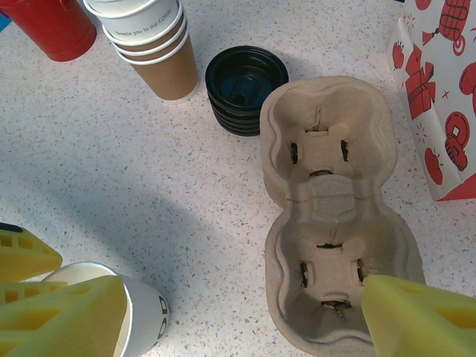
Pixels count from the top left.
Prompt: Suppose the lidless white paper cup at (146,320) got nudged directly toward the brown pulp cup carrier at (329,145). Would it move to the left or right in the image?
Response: right

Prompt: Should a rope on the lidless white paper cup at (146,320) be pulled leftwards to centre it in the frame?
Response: no

